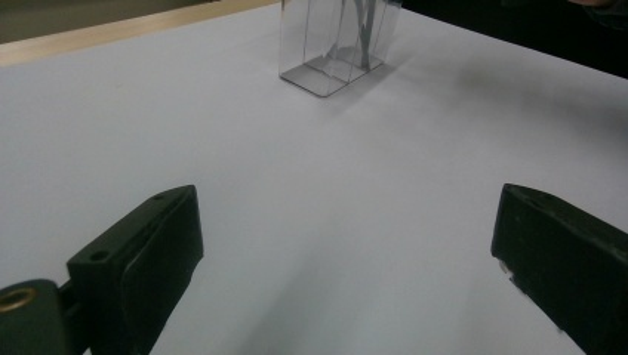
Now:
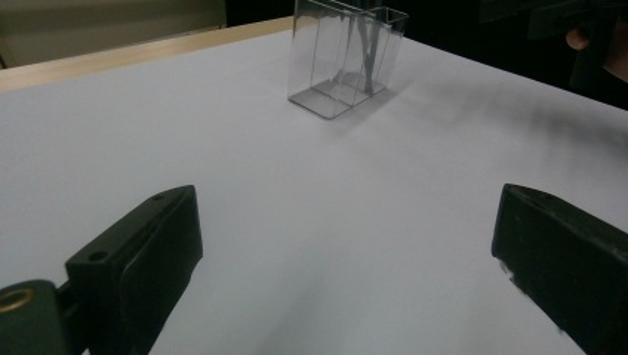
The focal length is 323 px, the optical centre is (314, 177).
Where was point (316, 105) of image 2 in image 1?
[309, 83]
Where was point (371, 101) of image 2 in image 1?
[367, 77]
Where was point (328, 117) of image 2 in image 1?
[321, 95]
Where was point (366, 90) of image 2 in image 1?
[362, 66]
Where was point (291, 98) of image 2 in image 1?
[282, 75]
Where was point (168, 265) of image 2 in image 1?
on the gripper
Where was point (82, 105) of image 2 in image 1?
[59, 87]
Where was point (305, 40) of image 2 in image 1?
[296, 13]
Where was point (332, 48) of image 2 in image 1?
[325, 20]
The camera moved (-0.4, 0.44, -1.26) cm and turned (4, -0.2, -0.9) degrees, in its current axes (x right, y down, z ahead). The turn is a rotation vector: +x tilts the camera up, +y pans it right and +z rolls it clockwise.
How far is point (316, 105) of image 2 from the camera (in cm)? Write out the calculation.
Same point in image 1: (309, 83)
Lens distortion: small
With the camera's turn undone = (309, 83) rotated by (-4, 0.2, 0.9) degrees = (311, 107)
Parallax in x = 311 - 316 = -5 px, too small to triangulate
Depth ≈ 32.3 cm
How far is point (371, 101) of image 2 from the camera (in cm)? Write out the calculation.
Same point in image 1: (367, 77)
Lens distortion: small
With the camera's turn undone = (367, 77) rotated by (-4, 0.2, 0.9) degrees = (369, 102)
Parallax in x = 369 - 371 = -2 px, too small to triangulate
Depth ≈ 36.7 cm
